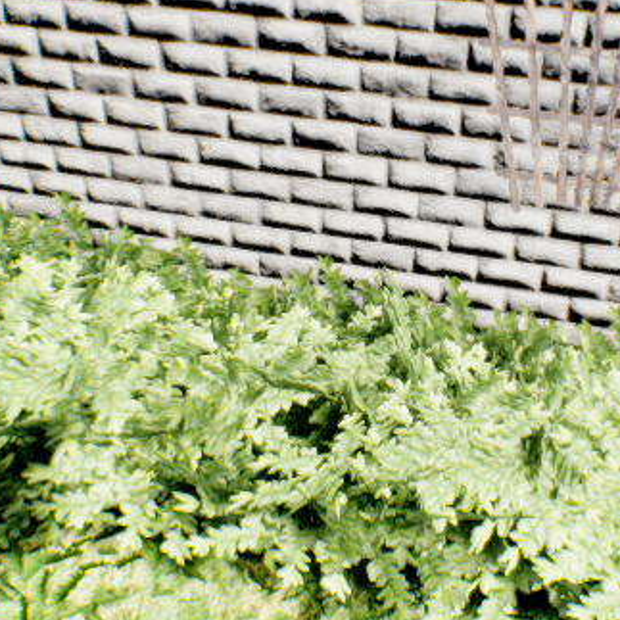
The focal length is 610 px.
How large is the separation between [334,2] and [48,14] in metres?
1.13

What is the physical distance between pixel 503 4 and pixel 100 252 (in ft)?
5.56

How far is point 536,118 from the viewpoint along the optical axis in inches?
77.9

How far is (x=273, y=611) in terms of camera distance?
7.72ft

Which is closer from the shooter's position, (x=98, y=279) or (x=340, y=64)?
(x=340, y=64)

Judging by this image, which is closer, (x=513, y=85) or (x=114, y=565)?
(x=513, y=85)

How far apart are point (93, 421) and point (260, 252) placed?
2.83 feet

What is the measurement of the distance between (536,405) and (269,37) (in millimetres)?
1568

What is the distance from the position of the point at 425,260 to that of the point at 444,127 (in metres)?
0.54

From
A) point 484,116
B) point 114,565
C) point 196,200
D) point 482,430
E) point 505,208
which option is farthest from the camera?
point 196,200

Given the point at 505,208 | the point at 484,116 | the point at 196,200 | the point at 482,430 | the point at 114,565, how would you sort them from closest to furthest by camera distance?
the point at 482,430, the point at 484,116, the point at 505,208, the point at 114,565, the point at 196,200

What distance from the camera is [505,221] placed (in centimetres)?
223

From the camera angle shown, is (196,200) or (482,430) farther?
(196,200)

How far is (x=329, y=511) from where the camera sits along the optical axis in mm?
2017

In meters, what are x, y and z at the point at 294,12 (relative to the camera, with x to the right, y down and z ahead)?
(-0.05, -1.06, 2.09)

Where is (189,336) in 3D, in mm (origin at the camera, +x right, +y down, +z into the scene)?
(-393, 75, 2228)

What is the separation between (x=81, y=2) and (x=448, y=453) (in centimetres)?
208

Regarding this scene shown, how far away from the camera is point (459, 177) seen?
2.20 metres

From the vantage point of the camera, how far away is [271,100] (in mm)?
2281

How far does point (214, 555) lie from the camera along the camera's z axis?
2.05 m

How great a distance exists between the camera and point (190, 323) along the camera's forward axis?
2190mm

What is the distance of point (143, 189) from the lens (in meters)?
2.64

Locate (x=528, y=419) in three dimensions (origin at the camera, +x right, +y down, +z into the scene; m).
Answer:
(0.67, 0.33, 1.84)
